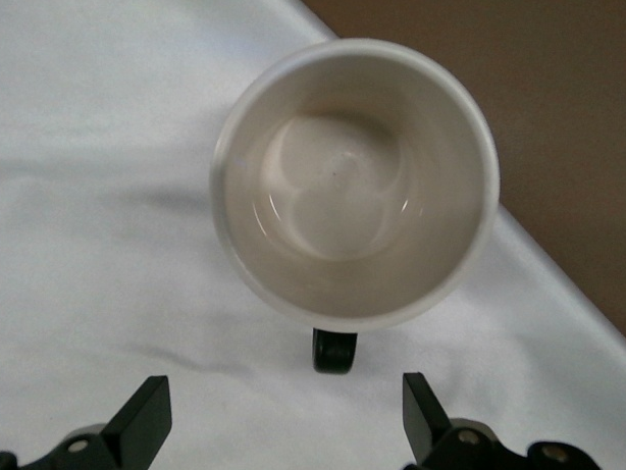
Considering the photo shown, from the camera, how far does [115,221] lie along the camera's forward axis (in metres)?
0.216

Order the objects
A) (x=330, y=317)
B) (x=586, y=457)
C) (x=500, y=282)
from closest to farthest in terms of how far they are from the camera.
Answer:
(x=586, y=457), (x=330, y=317), (x=500, y=282)

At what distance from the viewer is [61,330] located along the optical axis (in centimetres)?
22.2

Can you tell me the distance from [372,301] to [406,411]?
50mm

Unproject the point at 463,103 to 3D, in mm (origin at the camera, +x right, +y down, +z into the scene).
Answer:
(64, -56, 168)

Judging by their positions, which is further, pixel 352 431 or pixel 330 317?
pixel 352 431

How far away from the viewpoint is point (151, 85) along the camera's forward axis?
20.4cm

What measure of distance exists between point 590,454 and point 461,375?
9.0 centimetres

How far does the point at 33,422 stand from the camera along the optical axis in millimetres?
228

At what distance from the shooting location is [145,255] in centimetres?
21.8

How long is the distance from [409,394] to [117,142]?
18.8 cm

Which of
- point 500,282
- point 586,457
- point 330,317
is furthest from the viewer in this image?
point 500,282

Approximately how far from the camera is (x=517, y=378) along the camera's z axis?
8.83 inches

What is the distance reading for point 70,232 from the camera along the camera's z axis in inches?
8.52

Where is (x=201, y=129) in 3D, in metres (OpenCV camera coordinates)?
(-0.059, -0.055, 0.207)

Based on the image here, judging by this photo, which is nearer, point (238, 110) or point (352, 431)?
point (238, 110)

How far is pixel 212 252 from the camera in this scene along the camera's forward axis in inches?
8.57

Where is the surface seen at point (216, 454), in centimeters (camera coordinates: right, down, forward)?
(-5.6, 12.8, 22.9)

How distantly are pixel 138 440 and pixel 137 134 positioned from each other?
152 millimetres

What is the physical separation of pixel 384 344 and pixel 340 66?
149 millimetres

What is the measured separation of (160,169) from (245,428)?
15.5 cm

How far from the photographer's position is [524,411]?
0.227 meters

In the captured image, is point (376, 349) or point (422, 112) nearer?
point (422, 112)
